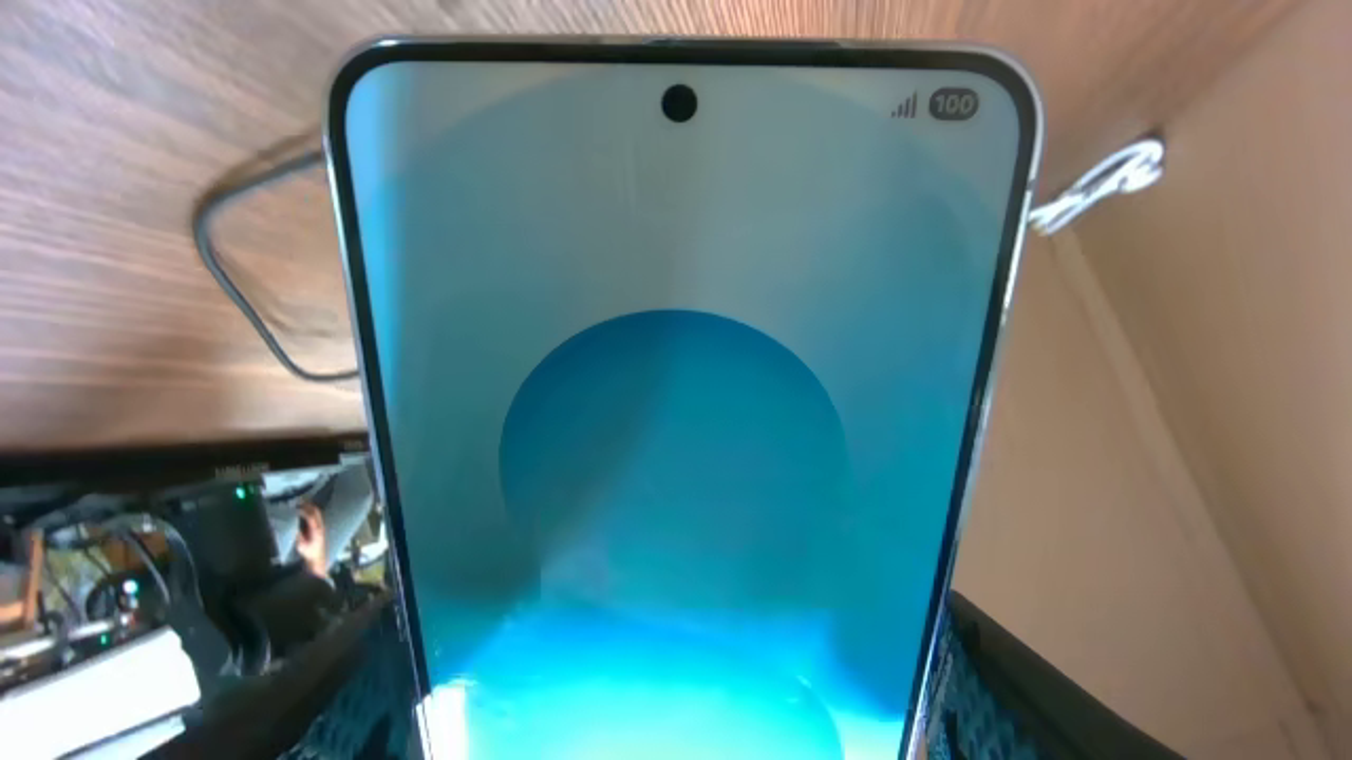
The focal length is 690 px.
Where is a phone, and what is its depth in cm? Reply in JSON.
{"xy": [683, 231], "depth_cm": 7.0}
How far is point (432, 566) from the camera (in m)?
0.085
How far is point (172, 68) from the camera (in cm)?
15.9
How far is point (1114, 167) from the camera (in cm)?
63.4
